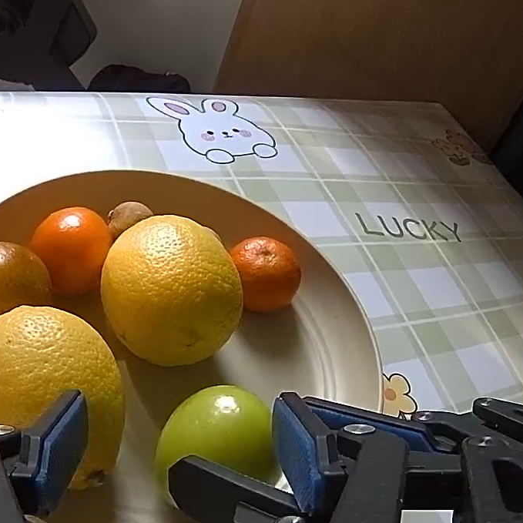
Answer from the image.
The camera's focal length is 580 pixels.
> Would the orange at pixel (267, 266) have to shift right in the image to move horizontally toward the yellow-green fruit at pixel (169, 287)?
no
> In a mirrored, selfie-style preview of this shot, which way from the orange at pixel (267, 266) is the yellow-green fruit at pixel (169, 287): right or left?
right
